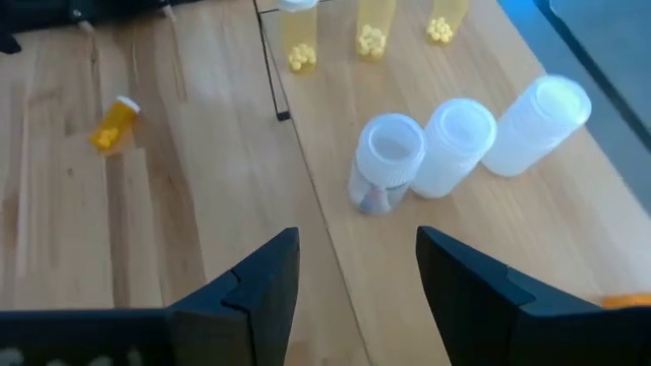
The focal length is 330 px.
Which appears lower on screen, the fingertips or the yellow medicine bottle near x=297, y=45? The fingertips
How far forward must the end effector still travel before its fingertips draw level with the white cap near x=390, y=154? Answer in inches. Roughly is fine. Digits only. 2
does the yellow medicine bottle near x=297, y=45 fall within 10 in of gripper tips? Yes
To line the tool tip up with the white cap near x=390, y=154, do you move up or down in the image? up
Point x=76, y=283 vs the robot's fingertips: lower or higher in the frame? Lower
